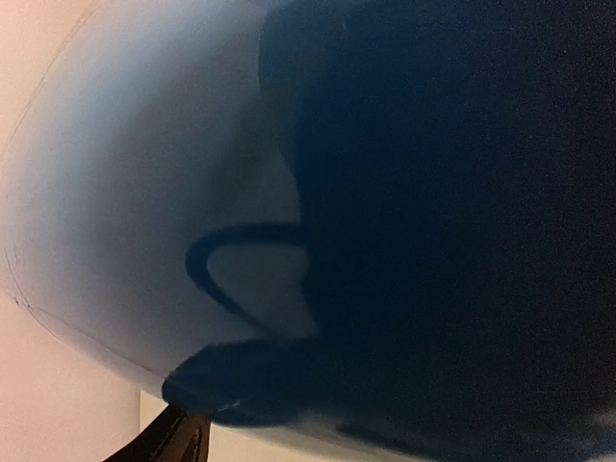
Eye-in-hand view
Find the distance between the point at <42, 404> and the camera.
Approximately 10.0 in.
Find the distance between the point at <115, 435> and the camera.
Approximately 12.4 in.
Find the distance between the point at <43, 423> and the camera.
Approximately 9.7 in.
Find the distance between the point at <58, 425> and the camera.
Approximately 10.2 in.
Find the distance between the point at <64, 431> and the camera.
Approximately 10.4 in.
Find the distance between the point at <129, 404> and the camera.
Approximately 13.5 in.
